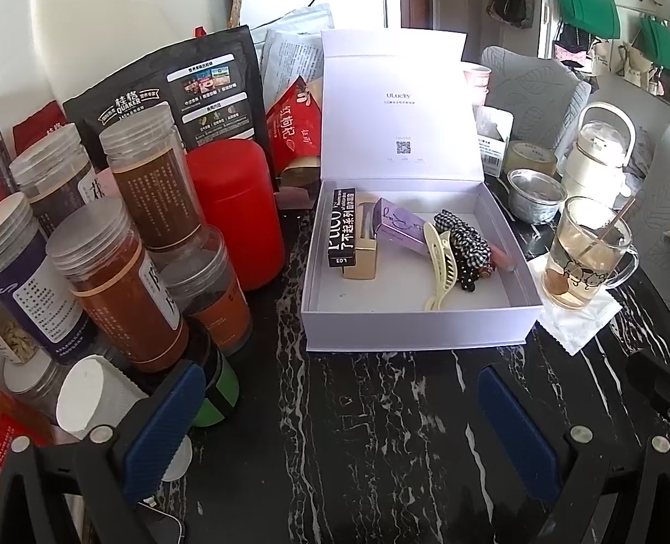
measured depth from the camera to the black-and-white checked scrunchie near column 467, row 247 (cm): 33.9
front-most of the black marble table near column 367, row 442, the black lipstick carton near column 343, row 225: black marble table
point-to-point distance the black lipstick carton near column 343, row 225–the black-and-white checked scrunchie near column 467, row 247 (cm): 13.7
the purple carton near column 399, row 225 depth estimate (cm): 36.3
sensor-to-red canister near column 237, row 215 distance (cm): 30.2
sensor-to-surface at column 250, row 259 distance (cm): 34.2
